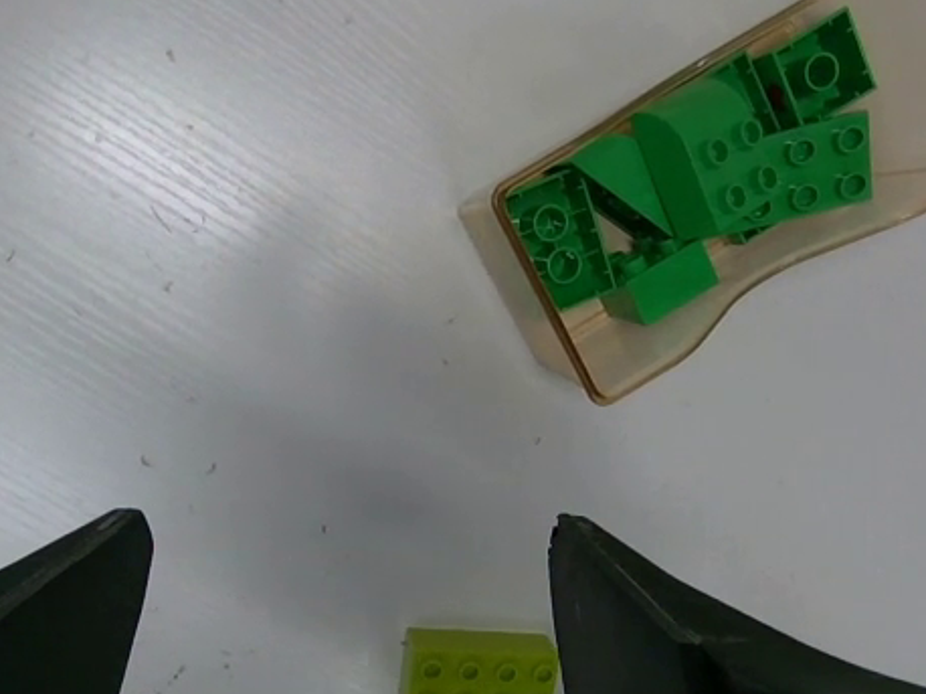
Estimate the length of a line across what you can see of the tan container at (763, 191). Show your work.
True span ≈ 8.2 cm
Endpoints: (688, 67), (805, 259)
Span in pixels = √((805 − 688)² + (259 − 67)²) = 225 px
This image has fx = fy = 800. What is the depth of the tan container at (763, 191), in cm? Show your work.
Distance from the camera = focal length × true span / span in pixels = 800 × 8.2 / 225 = 29.2 cm
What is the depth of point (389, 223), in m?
0.30
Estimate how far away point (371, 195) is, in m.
0.30
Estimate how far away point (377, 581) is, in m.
0.34
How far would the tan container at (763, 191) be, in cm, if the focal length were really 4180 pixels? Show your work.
Distance from the camera = focal length × true span / span in pixels = 4180 × 8.2 / 225 = 152.3 cm
